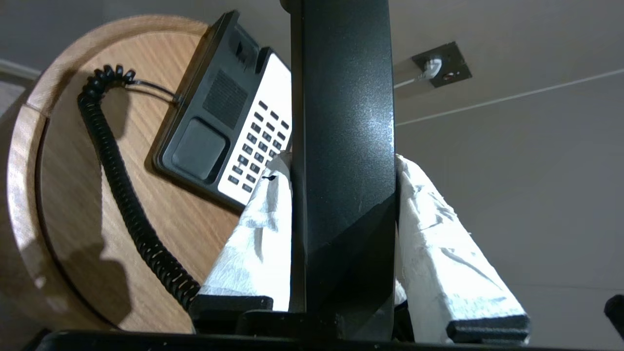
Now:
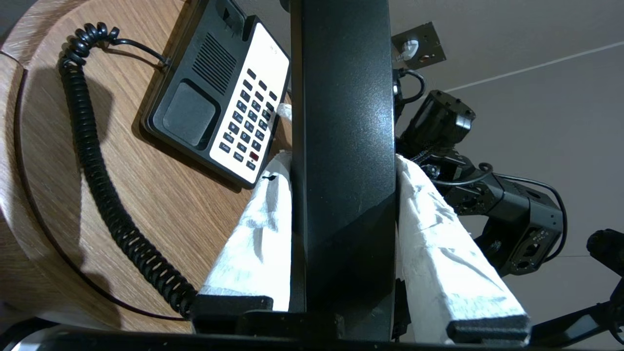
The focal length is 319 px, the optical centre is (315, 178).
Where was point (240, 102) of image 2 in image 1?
[250, 134]
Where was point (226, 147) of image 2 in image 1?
[234, 179]
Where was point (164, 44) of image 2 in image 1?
[179, 80]
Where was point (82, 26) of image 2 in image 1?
[101, 67]
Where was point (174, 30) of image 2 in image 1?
[190, 65]
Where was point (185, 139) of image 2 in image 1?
[194, 173]
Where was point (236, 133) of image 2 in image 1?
[245, 165]
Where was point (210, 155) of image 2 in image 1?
[219, 188]
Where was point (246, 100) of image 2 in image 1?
[257, 132]
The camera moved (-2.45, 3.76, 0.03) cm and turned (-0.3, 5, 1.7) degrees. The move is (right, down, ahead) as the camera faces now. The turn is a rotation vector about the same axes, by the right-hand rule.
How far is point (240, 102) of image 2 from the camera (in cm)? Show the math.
Match in image 1: (250, 134)
Lens distortion: small
With the camera's turn undone = (250, 134) rotated by (0.3, -5, -1.7) degrees = (219, 134)
Parallax in y = 134 − 102 = 32 px
Pixels from centre = 134 − 178 = -44 px
Depth = (focal length × move down − pixels from centre × move ahead) / parallax = (319 × 3.76 − (-44) × 0.03) / 32 = (1199.44 − (-1.32)) / 32 = 1200.76 / 32 = 37.5 cm
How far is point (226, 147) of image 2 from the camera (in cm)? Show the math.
Match in image 1: (234, 179)
Lens distortion: small
With the camera's turn undone = (234, 179) rotated by (0.3, -5, -1.7) degrees = (204, 180)
Parallax in y = 180 − 147 = 33 px
Pixels from centre = 180 − 178 = 2 px
Depth = (focal length × move down − pixels from centre × move ahead) / parallax = (319 × 3.76 − 2 × 0.03) / 33 = (1199.44 − 0.06) / 33 = 1199.38 / 33 = 36.3 cm
